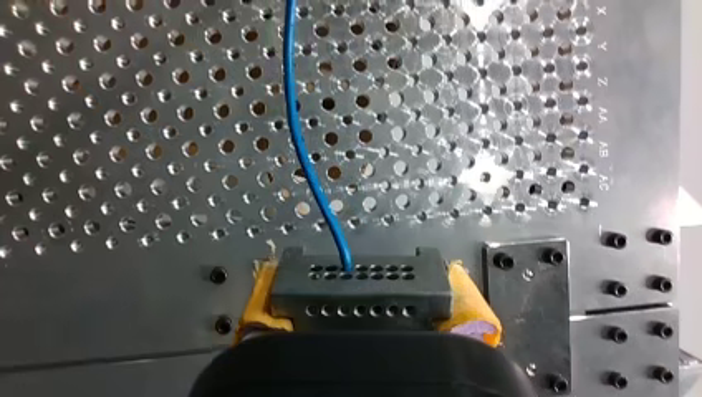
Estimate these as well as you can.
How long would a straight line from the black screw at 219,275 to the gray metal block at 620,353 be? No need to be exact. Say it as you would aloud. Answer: Twenty-six centimetres.
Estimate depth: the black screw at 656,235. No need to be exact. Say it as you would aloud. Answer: Thirty-one centimetres.
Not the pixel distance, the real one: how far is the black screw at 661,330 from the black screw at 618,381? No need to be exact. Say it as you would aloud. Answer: Four centimetres.
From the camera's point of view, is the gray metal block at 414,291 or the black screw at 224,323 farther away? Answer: The black screw.
